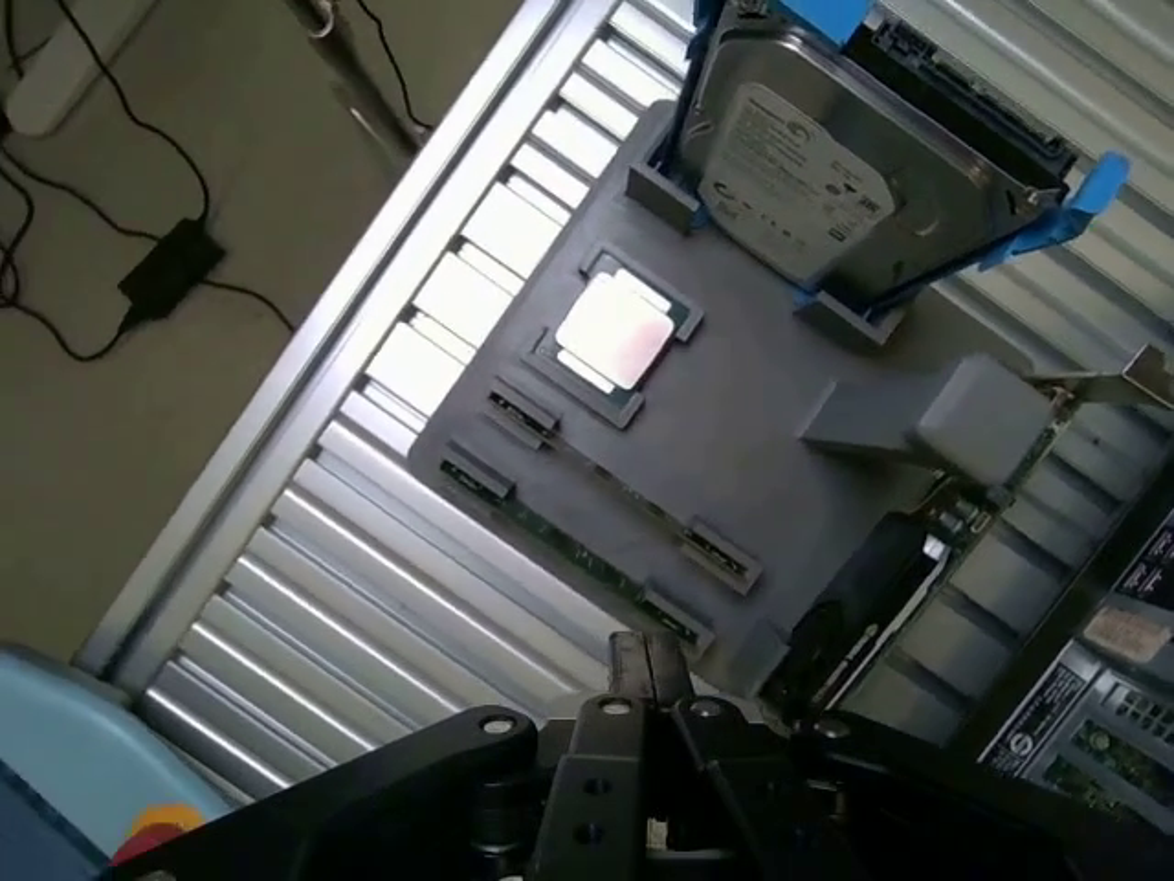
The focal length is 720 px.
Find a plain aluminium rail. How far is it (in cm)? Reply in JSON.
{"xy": [547, 35], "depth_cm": 34.0}
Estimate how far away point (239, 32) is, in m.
1.164
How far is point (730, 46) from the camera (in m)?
0.199
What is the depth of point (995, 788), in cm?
8.8
